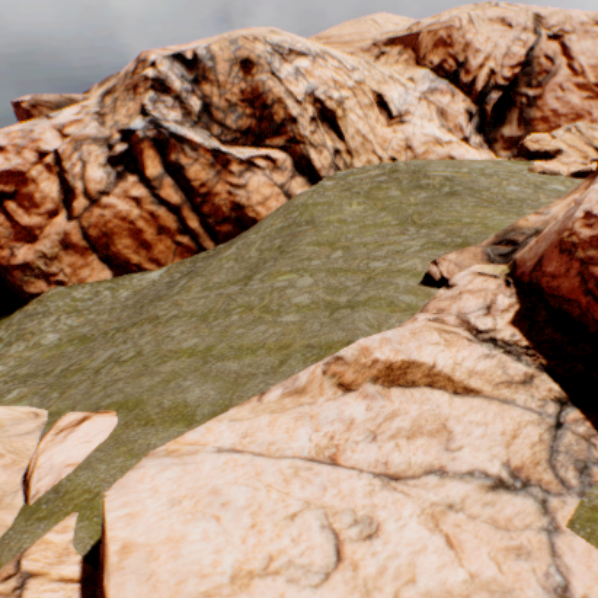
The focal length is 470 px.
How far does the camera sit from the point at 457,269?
50.9ft

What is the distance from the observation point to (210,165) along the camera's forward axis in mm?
33632

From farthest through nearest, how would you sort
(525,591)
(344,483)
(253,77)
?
(253,77)
(344,483)
(525,591)

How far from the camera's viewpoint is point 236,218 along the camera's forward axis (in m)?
34.0

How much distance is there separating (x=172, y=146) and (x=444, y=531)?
31.5 m

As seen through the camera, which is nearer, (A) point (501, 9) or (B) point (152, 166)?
(B) point (152, 166)

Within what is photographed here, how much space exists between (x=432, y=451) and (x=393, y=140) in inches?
1513

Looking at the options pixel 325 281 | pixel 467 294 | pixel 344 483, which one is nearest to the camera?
pixel 344 483

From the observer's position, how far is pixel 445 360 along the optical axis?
9432 millimetres

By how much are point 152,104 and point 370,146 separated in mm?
16433

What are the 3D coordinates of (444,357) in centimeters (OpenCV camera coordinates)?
(310, 124, 948)

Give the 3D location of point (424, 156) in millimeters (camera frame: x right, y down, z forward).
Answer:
(11371, -12475, 42513)

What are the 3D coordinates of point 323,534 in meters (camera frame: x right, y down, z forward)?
(0.37, 3.49, 6.48)

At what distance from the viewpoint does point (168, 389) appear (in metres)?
13.6

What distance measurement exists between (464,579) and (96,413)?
1083 centimetres

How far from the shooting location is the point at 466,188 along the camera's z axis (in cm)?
2698

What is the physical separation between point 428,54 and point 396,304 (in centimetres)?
4346

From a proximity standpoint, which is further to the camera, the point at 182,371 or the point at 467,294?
the point at 182,371

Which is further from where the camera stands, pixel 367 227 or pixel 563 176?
pixel 563 176

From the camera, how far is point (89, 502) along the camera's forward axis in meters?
9.46

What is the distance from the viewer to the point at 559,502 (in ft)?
22.5

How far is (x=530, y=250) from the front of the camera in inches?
436

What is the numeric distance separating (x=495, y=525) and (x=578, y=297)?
5221mm
